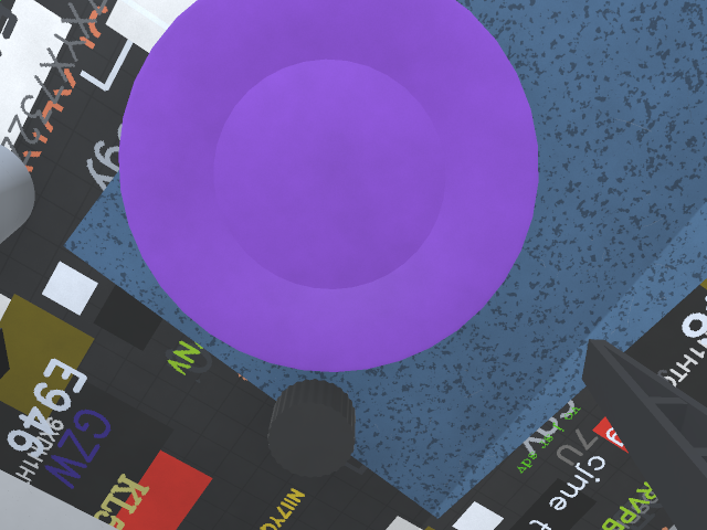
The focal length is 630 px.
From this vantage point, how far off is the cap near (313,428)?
420 millimetres.

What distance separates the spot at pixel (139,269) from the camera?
418 millimetres.

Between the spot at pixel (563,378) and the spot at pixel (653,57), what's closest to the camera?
The spot at pixel (653,57).

